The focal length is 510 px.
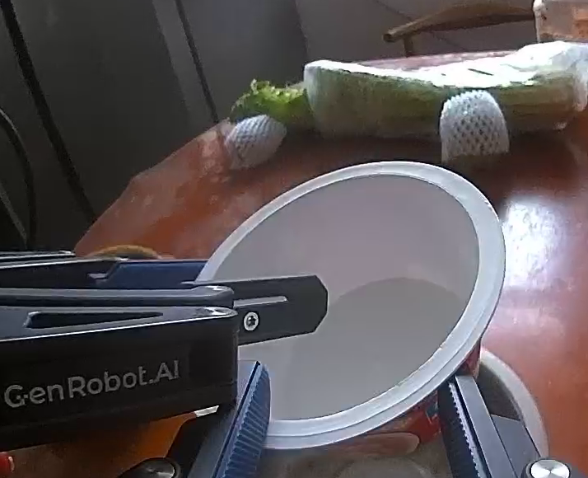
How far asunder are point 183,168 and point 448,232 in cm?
51.7

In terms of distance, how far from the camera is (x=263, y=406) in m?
0.113

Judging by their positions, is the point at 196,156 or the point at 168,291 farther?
the point at 196,156

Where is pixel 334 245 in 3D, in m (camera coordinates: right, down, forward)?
(0.015, 0.002, 0.191)

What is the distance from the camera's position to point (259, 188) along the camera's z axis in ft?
1.707

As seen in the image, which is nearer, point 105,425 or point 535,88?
point 105,425

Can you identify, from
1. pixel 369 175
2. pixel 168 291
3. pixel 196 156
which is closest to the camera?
pixel 168 291

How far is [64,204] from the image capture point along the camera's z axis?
4.639 feet

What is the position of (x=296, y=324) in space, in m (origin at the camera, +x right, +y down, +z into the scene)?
(0.000, 0.026, 0.153)

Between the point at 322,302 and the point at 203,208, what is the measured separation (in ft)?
1.227

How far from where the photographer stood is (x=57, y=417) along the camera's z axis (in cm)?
7.3

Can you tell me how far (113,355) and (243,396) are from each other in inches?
1.38

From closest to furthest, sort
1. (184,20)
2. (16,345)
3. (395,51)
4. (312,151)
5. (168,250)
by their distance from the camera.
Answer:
1. (16,345)
2. (168,250)
3. (312,151)
4. (184,20)
5. (395,51)

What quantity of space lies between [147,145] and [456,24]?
34.40 inches

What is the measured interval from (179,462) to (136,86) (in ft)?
3.584

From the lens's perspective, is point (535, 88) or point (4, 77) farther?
point (4, 77)

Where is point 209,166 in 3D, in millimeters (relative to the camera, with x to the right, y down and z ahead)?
(-104, -87, 610)

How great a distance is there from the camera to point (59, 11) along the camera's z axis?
1017 mm

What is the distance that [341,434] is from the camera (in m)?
0.110

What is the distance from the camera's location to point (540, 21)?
54.6 centimetres

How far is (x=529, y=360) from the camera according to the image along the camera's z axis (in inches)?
9.95

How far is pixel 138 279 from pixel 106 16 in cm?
101.0

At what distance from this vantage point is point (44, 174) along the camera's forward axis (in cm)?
137.2
